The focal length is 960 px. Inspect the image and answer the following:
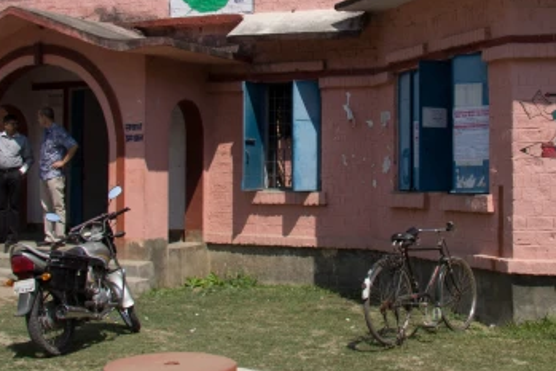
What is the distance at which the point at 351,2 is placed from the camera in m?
11.1

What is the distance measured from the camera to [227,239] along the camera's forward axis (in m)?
13.2

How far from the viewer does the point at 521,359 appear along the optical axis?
319 inches

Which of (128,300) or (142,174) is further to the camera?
(142,174)

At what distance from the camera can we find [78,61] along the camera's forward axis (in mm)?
12650

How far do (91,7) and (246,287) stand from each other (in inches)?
188

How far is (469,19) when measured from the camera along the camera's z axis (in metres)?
9.94

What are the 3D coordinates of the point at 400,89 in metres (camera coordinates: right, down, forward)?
(1.50, -1.16, 11.59)

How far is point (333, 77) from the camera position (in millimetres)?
12346

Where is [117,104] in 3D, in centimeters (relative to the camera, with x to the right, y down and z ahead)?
(-204, -104, 1241)

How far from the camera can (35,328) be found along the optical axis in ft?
27.4

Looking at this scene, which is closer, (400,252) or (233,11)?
(400,252)

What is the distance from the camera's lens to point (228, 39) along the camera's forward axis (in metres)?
12.3

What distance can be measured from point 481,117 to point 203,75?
4683 millimetres

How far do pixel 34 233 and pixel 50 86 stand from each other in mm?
2276

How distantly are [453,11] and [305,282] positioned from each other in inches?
168

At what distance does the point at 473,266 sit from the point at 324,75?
12.2 ft

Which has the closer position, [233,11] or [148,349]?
[148,349]

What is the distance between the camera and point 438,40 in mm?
10516

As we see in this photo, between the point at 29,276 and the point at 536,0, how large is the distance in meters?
5.30

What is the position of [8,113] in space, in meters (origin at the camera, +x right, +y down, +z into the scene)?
(-4.05, -1.10, 14.86)
